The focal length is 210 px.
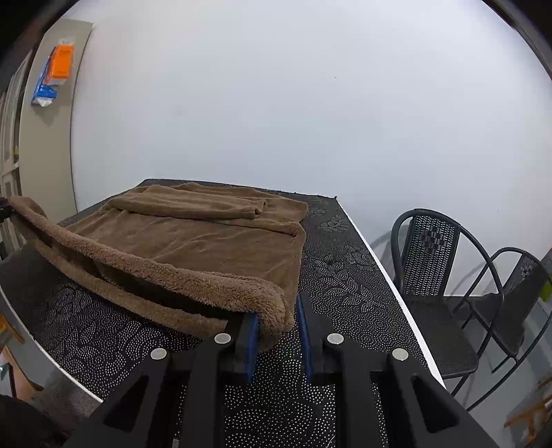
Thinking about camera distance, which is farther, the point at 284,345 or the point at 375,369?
the point at 284,345

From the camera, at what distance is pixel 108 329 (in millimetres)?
150

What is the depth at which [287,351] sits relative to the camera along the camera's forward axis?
171 mm

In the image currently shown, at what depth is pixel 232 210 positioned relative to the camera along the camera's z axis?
40.2 centimetres

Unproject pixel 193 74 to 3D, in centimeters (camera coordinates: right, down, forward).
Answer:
(-33.8, -66.1, 60.4)

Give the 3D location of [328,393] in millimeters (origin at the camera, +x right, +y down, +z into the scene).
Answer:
(40, 120, 133)

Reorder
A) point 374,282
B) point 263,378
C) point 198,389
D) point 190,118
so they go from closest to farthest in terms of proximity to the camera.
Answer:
1. point 198,389
2. point 263,378
3. point 374,282
4. point 190,118

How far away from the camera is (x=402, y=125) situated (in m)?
0.617

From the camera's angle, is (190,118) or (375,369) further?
(190,118)

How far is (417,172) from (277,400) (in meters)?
0.869

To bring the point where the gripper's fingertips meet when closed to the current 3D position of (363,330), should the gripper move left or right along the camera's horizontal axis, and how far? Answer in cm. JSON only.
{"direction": "right", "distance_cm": 9.0}

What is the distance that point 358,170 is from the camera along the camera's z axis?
2.339 feet

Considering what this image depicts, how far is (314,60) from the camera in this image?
0.556 metres

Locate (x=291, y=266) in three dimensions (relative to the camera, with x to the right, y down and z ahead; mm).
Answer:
(16, 34, 283)

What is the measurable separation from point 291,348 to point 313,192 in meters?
0.665

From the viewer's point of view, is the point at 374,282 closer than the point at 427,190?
Yes

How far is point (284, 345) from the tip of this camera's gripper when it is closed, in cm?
7.6

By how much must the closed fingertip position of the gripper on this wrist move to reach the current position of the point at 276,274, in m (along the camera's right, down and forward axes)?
(-0.003, 0.006, 0.134)

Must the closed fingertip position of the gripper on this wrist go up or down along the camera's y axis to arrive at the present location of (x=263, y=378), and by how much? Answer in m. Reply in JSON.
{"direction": "down", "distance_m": 0.073}

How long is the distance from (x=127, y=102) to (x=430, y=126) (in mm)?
1316

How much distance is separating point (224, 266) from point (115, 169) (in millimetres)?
943

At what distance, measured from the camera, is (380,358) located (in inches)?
2.60

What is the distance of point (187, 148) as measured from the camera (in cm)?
74.1

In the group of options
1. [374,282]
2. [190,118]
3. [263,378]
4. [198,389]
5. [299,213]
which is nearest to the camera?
[198,389]

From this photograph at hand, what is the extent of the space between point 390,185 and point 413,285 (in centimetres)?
41.0

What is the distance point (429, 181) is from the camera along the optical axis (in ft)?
2.240

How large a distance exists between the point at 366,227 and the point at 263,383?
767mm
